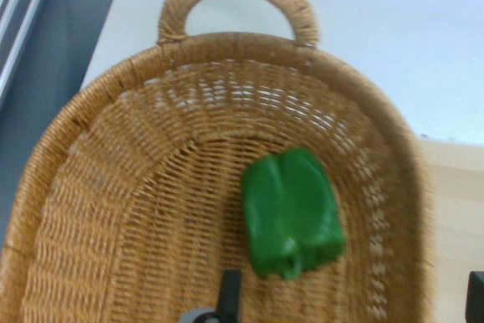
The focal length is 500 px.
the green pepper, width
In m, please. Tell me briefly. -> I'd say 0.059 meters.
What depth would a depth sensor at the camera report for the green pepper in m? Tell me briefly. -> 0.317 meters or so.
